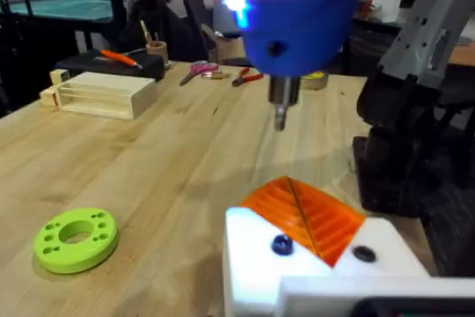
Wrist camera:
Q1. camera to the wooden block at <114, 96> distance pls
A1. 65.2 cm.

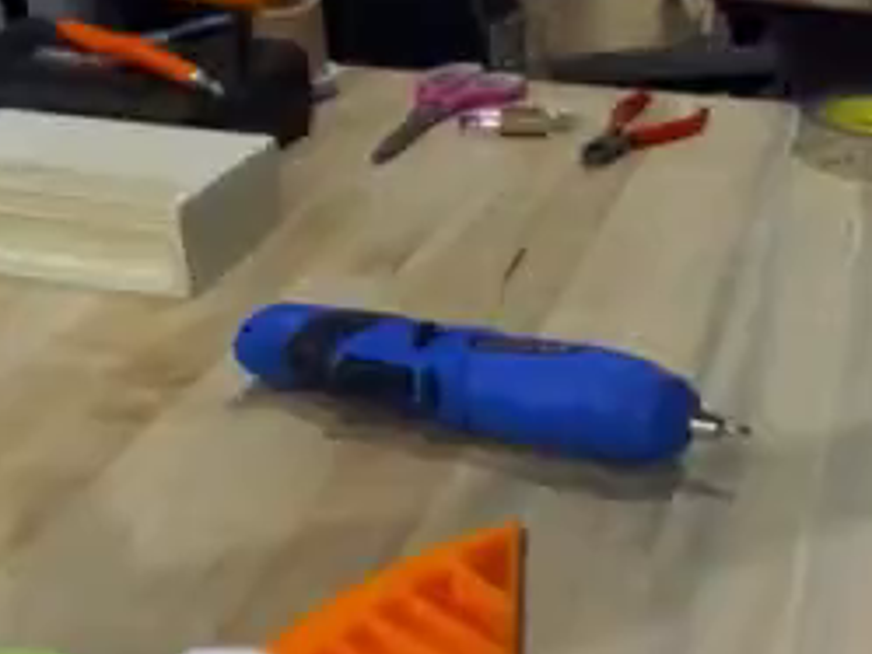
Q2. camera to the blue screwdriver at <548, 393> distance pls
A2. 50.4 cm.

